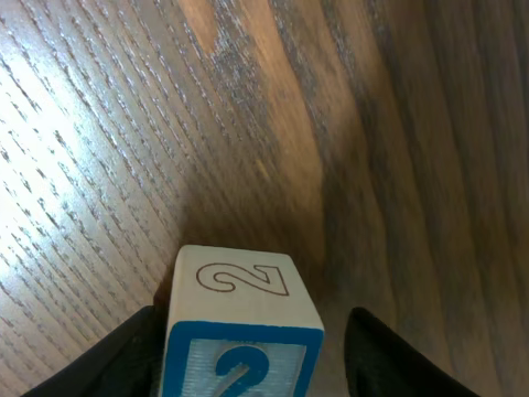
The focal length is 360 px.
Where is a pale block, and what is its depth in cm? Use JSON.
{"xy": [245, 334], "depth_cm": 6.7}
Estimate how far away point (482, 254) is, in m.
0.105
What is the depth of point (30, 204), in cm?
8.3
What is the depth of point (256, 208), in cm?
9.1
